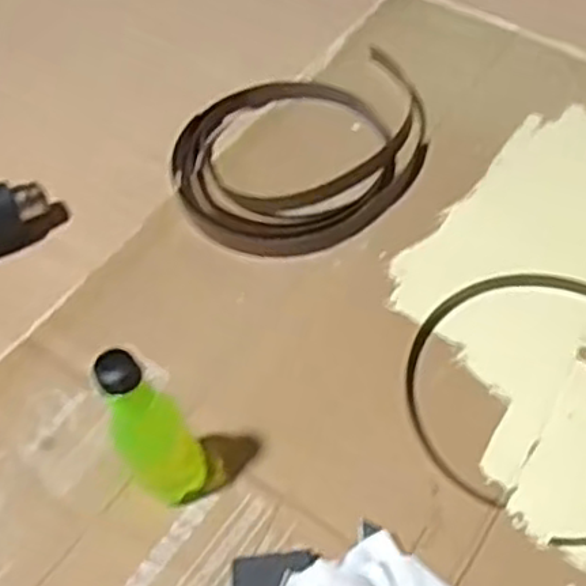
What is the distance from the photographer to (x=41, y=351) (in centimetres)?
83.8

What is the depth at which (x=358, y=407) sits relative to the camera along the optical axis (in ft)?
2.57

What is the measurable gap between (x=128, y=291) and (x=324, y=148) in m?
0.26

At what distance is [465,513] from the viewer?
728 millimetres

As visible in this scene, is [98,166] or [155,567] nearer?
[155,567]

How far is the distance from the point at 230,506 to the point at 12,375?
24.7 centimetres

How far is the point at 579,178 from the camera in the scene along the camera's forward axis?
0.90 m

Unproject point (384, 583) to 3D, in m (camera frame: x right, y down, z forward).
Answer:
(0.074, 0.233, 0.683)

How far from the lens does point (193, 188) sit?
93.3 centimetres

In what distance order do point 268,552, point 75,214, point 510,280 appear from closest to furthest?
1. point 268,552
2. point 510,280
3. point 75,214

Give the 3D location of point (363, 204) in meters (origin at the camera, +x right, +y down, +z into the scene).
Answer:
(0.076, -0.094, 0.904)

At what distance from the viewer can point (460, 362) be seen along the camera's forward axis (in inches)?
31.50

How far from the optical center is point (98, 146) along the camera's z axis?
986 mm

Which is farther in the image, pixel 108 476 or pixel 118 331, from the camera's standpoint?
pixel 118 331

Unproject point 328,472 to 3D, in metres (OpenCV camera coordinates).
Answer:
(0.032, 0.158, 0.757)

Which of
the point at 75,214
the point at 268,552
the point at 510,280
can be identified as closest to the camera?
the point at 268,552

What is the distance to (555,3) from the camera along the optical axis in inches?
43.18

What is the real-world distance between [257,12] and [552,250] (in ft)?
1.62

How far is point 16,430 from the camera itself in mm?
794

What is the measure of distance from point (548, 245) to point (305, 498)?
1.177ft

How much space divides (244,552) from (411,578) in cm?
14.1

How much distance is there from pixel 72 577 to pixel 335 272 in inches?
14.20

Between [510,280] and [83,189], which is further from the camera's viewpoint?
[83,189]
